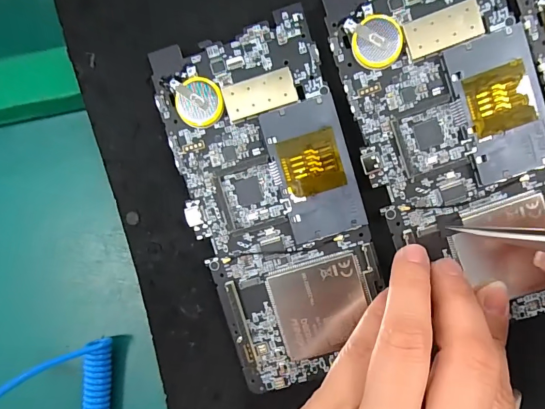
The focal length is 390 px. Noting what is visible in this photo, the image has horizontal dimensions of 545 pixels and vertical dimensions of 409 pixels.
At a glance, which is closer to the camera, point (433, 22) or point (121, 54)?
point (433, 22)

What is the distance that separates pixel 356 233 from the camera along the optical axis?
0.168 metres

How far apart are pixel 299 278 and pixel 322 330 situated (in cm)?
2.6

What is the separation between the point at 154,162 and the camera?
187 mm

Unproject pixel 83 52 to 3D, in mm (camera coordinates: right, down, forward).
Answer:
(-83, -66, 188)

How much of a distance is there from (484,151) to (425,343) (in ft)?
0.278

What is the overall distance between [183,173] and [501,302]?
0.479 ft

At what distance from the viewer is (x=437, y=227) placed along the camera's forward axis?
0.162 m

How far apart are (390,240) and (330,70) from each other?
77 mm

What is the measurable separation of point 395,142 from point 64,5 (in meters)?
0.153

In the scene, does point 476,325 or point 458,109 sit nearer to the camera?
point 476,325

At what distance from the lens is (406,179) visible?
0.536 ft

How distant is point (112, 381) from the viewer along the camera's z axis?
0.197 metres

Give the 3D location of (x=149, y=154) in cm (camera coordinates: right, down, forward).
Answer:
(-5.6, -2.2, 18.8)

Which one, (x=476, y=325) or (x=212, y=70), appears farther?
(x=212, y=70)

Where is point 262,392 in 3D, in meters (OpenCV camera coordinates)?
(-0.005, 0.087, 0.174)

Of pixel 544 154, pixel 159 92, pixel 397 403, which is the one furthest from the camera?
pixel 159 92

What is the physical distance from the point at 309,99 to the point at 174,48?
0.061m

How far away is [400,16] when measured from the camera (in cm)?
16.1

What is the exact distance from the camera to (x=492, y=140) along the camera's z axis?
154 millimetres

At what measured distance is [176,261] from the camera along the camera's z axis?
0.189 meters

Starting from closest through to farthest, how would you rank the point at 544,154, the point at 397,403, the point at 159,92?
the point at 397,403, the point at 544,154, the point at 159,92

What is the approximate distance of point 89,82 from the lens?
7.46 inches
